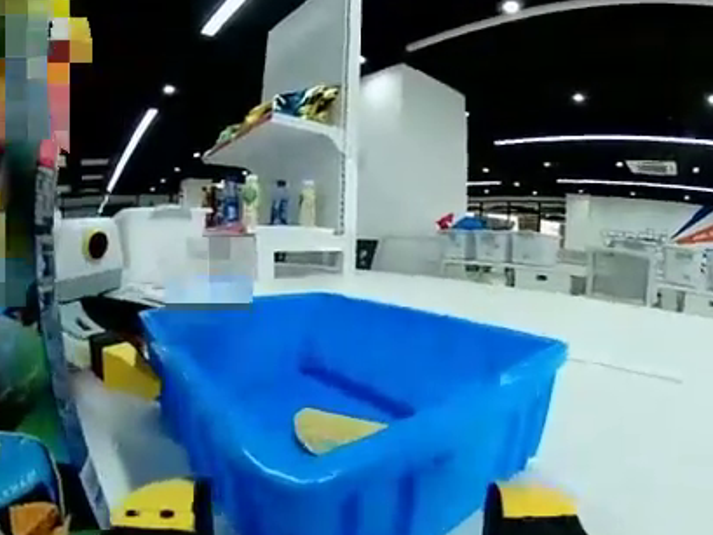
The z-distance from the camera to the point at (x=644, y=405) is 228 mm.
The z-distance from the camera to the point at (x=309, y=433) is 190 mm.
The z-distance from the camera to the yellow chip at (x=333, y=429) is 193 mm.
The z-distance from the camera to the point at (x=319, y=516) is 71 mm.
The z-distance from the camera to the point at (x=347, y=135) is 1275 mm.
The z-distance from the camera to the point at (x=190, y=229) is 1073 mm.
